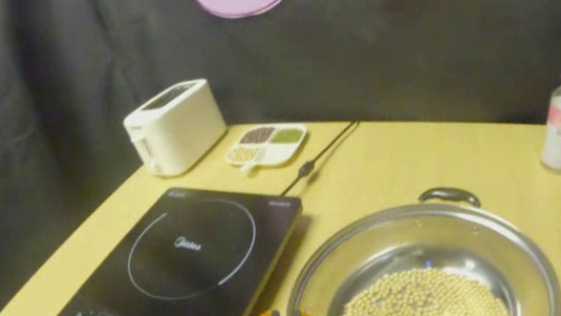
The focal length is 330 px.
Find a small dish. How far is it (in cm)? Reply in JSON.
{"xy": [265, 146], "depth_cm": 70.0}
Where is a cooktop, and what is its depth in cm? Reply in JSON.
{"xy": [185, 265], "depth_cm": 39.4}
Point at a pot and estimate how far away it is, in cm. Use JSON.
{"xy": [426, 296], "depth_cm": 33.8}
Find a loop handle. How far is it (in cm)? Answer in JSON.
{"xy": [449, 195], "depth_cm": 43.6}
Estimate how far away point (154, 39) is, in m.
0.730
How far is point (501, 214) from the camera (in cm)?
40.6
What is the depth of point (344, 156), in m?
0.629
